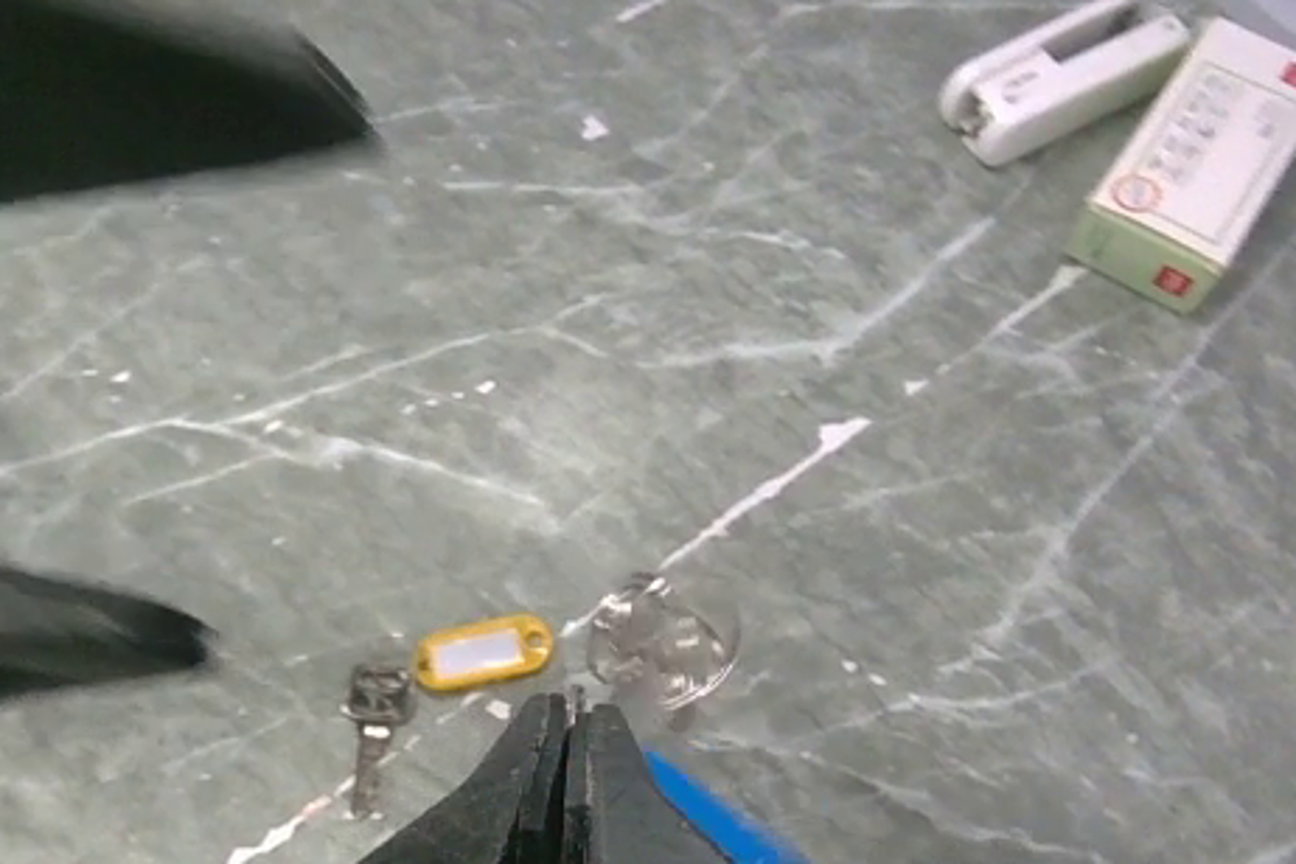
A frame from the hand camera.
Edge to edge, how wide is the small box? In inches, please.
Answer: 2.2
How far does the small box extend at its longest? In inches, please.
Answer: 4.5
